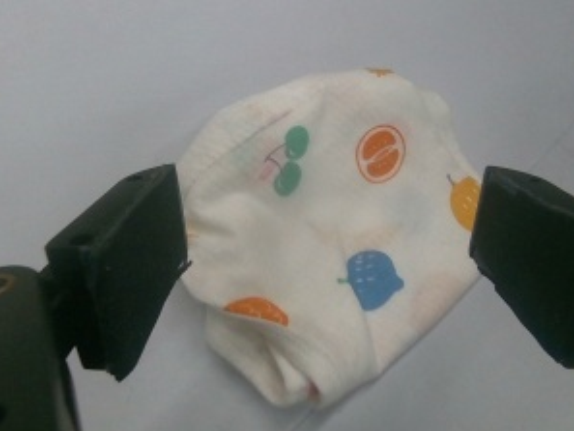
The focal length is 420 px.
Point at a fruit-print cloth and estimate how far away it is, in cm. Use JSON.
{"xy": [329, 178], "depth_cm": 19.9}
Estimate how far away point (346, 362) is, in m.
0.159
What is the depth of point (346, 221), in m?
0.196
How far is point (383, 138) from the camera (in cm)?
20.7
